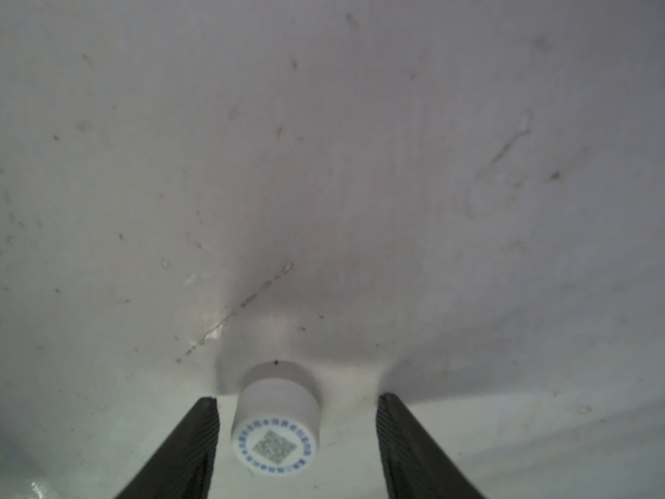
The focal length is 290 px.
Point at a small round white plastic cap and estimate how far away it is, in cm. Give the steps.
Position in the image: (275, 428)
Endpoints: (233, 423), (319, 431)
Size in pixels = sqrt((319 - 233)**2 + (431 - 423)**2) = 86 px
Physical size ~ 2.8 cm
Distance from the camera = focal length * physical size / size in pixels = 290 * 2.8 / 86 = 9.4 cm
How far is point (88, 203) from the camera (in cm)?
8.1
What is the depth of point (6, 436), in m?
0.121
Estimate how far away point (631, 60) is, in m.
0.062
